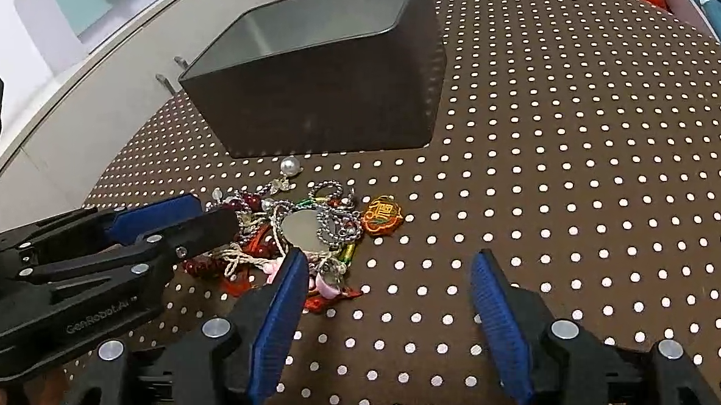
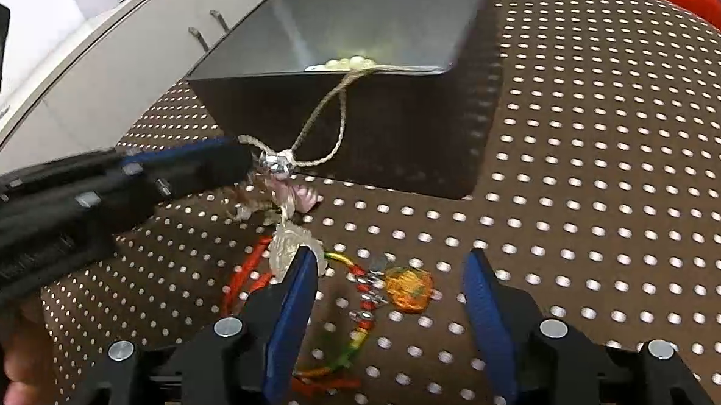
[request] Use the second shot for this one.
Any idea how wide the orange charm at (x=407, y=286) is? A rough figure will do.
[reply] 2 cm
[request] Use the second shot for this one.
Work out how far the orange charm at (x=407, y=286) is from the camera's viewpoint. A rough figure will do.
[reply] 13 cm
